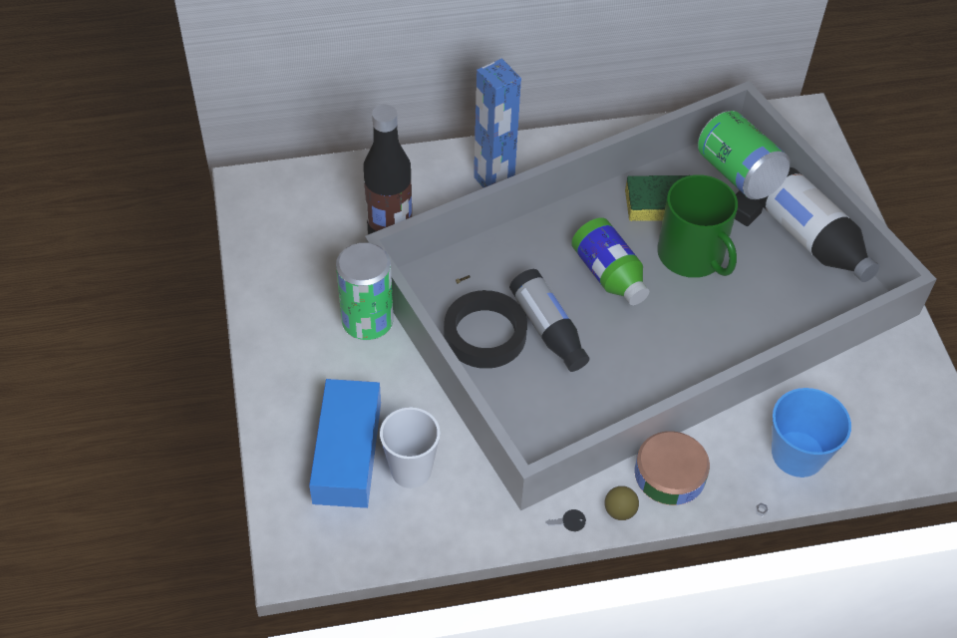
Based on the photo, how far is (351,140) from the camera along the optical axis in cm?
201.7

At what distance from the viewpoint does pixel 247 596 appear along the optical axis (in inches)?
87.87

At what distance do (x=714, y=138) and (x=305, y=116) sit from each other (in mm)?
587

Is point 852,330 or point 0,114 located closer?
point 852,330

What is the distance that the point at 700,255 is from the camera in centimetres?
175.3

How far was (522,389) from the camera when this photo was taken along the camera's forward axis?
1681mm

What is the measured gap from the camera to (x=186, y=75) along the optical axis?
9.659ft

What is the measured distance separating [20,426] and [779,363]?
4.626 feet

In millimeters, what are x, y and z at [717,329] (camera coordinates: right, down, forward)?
(306, 13, 1742)

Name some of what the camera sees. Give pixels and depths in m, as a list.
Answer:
- can (672, 468): 1.583 m
- box (346, 444): 1.579 m

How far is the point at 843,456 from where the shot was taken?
5.375 feet

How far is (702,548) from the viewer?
230.1 centimetres

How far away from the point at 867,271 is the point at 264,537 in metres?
0.814

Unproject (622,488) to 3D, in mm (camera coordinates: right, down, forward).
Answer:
(165, 195, 1562)

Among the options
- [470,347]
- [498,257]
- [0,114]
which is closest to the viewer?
[470,347]

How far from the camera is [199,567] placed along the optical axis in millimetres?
2260

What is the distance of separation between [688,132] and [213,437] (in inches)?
40.52

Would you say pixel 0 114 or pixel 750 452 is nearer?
pixel 750 452
